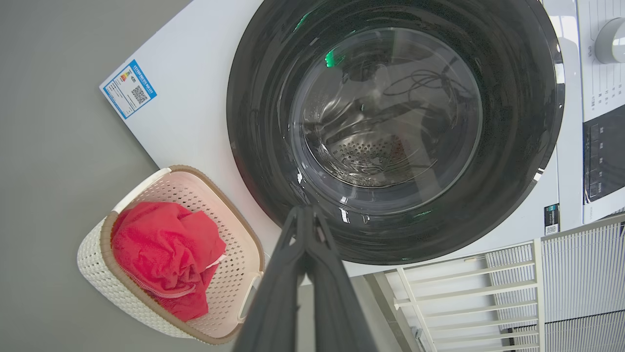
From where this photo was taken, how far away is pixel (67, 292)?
0.309 metres.
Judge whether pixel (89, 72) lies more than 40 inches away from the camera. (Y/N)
N.
